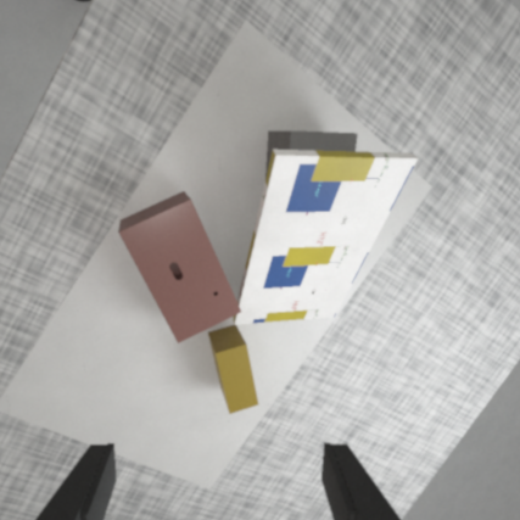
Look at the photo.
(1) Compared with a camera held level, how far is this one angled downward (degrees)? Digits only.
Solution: 65
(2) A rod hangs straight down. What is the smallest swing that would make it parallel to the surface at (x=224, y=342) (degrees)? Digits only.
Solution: 0
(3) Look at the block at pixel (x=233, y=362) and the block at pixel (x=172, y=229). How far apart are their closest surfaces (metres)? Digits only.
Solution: 0.03
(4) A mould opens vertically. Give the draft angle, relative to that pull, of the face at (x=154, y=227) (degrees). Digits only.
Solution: 90
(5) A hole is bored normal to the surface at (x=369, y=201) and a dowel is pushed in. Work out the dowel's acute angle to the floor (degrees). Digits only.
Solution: 62
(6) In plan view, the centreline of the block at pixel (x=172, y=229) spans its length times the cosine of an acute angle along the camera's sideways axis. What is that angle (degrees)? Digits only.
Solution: 69
